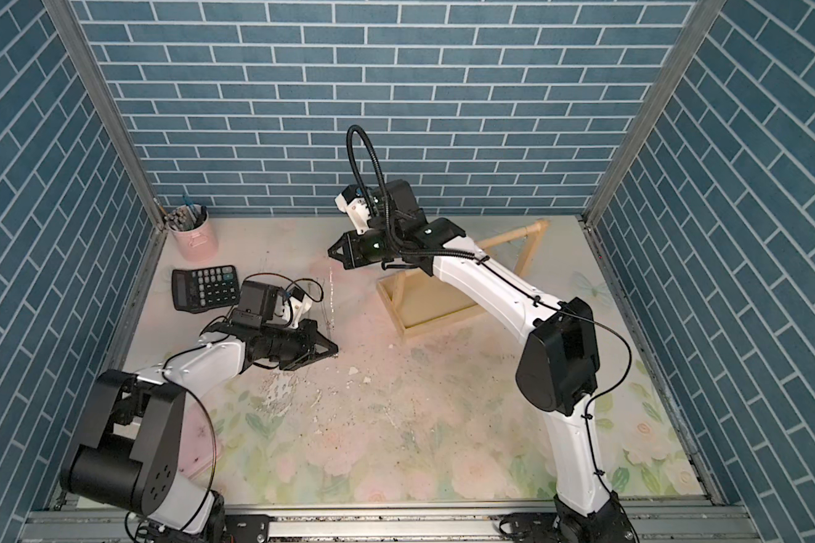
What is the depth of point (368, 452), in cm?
84.9
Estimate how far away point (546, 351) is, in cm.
52.4
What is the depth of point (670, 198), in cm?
96.3
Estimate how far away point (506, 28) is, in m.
0.883
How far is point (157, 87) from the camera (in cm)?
97.6
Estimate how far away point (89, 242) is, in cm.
94.9
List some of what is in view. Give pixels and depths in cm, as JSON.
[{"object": "pink pen holder cup", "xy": [199, 244], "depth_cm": 107.1}, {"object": "black desk calculator", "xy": [195, 289], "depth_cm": 105.1}, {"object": "pens in pink cup", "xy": [190, 215], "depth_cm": 108.8}]
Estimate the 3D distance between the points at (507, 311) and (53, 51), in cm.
93.6
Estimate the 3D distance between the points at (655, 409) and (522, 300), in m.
0.563
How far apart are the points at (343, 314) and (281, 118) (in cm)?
47.2
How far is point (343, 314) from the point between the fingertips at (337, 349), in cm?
17.3
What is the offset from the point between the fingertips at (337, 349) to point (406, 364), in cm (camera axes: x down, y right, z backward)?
4.9, 14.4, -8.7
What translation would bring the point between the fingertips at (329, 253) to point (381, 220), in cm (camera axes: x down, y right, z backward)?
-5.2, 9.5, 14.6
